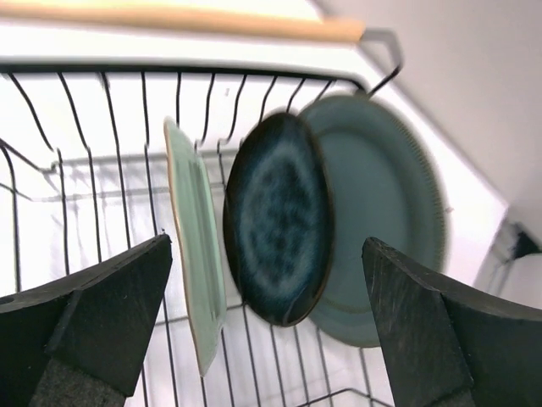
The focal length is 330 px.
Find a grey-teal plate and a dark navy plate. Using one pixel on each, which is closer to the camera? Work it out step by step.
Grey-teal plate: at (383, 180), depth ~ 25.6 cm
Dark navy plate: at (279, 216), depth ~ 31.6 cm
Depths: 25.6 < 31.6
Closer to the camera: grey-teal plate
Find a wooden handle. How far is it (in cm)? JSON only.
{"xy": [102, 13], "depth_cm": 18.5}
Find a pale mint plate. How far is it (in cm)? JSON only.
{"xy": [187, 171], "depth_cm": 22.0}
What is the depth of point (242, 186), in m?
0.356
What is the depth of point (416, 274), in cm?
9.8
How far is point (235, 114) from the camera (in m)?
0.414
